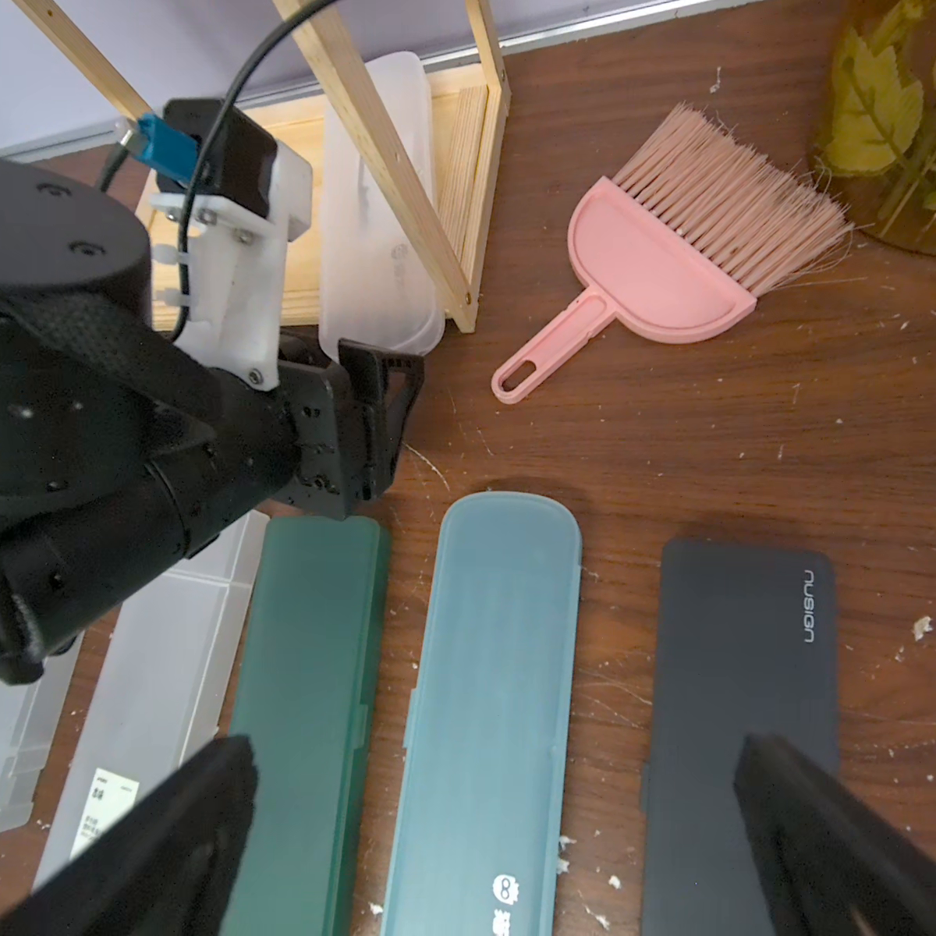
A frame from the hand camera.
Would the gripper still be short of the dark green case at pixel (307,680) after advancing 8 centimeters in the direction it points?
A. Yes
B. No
A. Yes

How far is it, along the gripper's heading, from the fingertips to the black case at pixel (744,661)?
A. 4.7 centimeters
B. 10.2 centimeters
B. 10.2 centimeters

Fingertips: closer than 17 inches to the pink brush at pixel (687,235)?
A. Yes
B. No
A. Yes

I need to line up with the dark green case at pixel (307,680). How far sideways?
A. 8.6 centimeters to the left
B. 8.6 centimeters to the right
A. 8.6 centimeters to the left

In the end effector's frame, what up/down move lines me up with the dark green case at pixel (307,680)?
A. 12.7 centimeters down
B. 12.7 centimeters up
A. 12.7 centimeters down

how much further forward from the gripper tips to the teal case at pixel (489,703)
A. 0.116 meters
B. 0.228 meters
A. 0.116 meters

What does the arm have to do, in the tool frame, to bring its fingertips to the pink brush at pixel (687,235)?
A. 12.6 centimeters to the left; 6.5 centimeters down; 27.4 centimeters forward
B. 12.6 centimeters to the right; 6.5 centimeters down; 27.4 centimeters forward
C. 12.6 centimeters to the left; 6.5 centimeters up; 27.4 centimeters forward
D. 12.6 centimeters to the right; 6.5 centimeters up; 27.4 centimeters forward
D. 12.6 centimeters to the right; 6.5 centimeters up; 27.4 centimeters forward

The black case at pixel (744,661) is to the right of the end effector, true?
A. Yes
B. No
A. Yes

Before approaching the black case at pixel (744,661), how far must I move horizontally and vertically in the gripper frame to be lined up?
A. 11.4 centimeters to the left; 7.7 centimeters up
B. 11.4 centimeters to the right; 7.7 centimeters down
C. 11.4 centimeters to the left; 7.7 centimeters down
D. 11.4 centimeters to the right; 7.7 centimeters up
B. 11.4 centimeters to the right; 7.7 centimeters down

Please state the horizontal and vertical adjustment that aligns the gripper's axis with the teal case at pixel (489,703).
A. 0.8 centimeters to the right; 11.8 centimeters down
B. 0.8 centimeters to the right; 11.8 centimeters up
A. 0.8 centimeters to the right; 11.8 centimeters down

